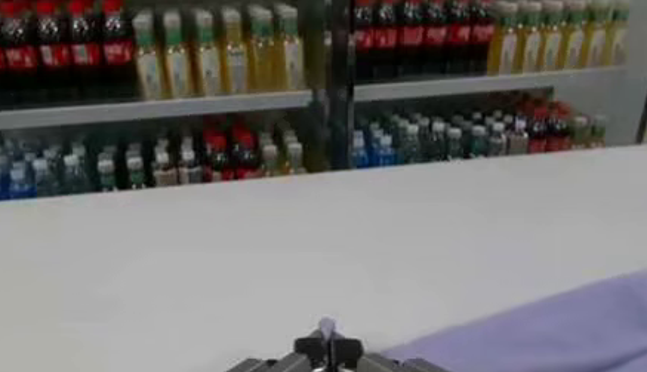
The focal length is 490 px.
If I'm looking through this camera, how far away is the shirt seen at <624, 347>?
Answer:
Close to 294 millimeters.
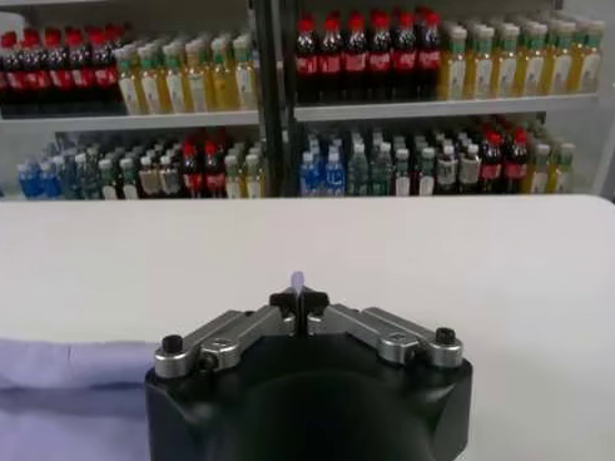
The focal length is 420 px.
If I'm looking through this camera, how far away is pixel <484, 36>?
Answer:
Close to 1152 millimeters.
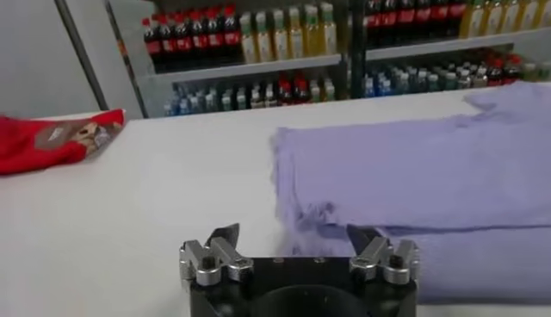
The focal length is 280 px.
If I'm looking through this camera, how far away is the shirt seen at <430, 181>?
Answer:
Close to 336 millimeters.
